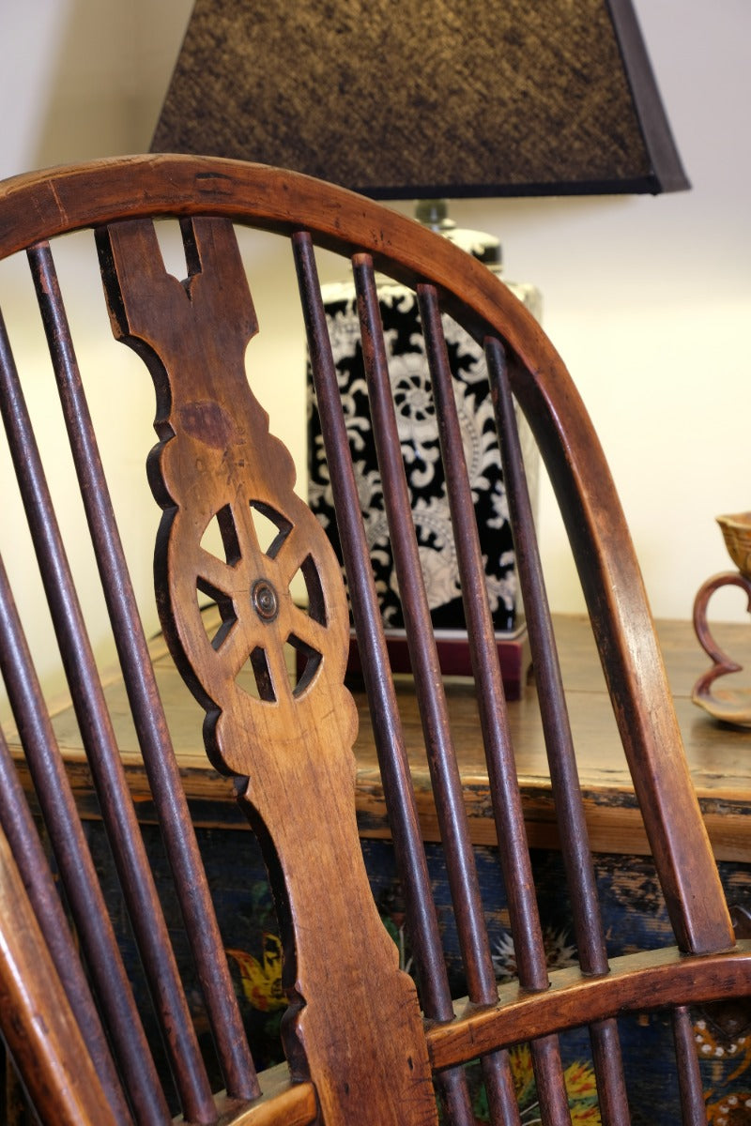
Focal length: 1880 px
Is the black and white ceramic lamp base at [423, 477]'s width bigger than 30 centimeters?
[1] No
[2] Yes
[1]
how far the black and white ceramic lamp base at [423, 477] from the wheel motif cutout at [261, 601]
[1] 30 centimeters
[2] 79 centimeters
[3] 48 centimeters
[3]
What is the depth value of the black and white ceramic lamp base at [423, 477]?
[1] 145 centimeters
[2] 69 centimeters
[1]
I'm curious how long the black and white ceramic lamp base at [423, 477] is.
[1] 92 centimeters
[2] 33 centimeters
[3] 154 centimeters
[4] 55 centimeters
[2]
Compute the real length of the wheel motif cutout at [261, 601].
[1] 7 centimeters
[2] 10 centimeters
[2]
